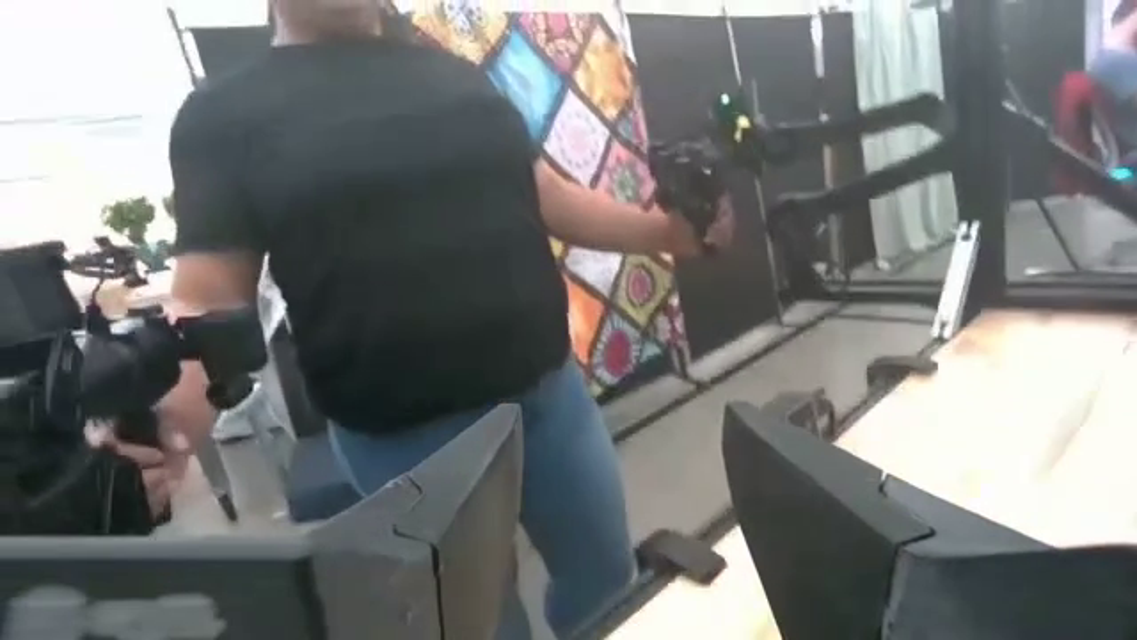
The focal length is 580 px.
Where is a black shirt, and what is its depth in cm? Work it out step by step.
Position in the image: (352, 157)
Endpoints: (323, 45), (404, 428)
Size in pixels = √((404 - 323)² + (428 - 45)²) = 391 px
Physical size ≈ 45.5 cm
Distance from the camera = focal length × physical size / size in pixels = 580 × 45.5 / 391 = 67.5 cm
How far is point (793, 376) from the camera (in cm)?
269.0
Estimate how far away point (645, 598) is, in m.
0.359
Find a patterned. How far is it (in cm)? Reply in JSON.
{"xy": [555, 56], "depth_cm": 225.6}
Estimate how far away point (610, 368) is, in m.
2.562
